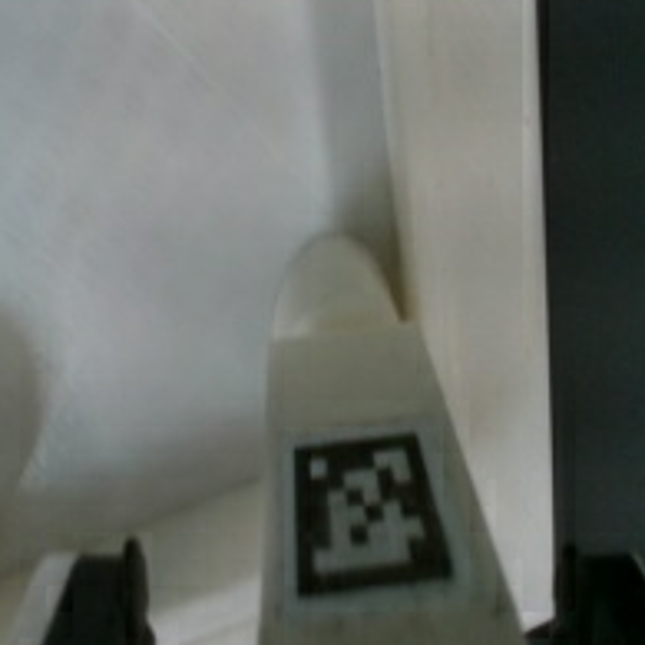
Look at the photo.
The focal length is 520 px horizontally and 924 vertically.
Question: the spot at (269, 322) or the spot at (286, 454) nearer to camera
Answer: The spot at (286, 454)

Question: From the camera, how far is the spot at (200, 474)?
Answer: ~0.148 metres

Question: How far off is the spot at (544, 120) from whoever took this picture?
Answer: ~0.133 metres

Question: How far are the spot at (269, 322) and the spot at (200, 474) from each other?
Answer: ~0.033 metres

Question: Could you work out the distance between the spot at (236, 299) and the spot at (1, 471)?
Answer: ~0.071 metres

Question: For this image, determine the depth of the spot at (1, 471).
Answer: ~0.144 metres

